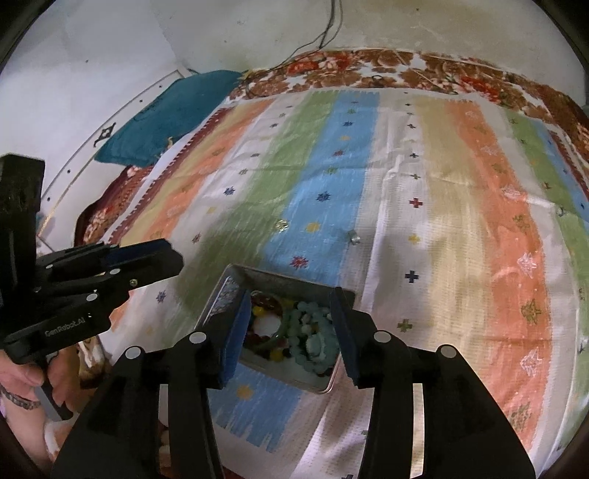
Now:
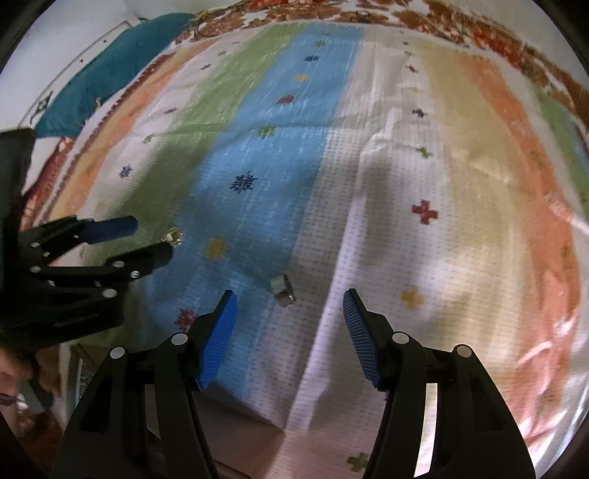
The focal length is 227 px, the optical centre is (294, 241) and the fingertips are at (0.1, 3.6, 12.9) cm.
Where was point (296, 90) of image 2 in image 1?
[343, 147]
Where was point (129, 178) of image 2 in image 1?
[235, 194]
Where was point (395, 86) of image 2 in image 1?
[400, 141]
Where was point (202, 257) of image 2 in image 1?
[304, 232]
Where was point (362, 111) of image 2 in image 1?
[382, 158]
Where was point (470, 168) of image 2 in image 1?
[442, 181]
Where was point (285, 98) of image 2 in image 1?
[338, 152]
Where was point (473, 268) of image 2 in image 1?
[444, 225]
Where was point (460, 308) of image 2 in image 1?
[441, 244]
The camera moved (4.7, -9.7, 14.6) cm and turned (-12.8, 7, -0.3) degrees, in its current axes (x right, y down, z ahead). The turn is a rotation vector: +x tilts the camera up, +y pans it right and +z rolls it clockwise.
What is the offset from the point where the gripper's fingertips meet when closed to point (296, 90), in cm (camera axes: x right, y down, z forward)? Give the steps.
Same point in image 1: (343, 147)
Lens distortion: too large to triangulate
Estimated depth ≈ 21.7 cm
Right of the camera ≈ 0.2 cm
Down from the camera ≈ -17.1 cm
From the fingertips = (right, down, depth) - fingertips = (0.2, -17.1, 21.7) - (0.1, 3.6, 12.9) = (0.1, -20.7, 8.8) cm
Is that point where the fingertips would close? no
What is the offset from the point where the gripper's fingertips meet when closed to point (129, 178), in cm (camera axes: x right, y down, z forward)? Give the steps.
Same point in image 1: (235, 194)
Lens distortion: too large to triangulate
Estimated depth ≈ 21.7 cm
Right of the camera ≈ -20.2 cm
Down from the camera ≈ -7.7 cm
From the fingertips = (right, down, depth) - fingertips = (-20.2, -7.7, 21.7) - (0.1, 3.6, 12.9) = (-20.3, -11.3, 8.8) cm
Is that point where the fingertips would close? no
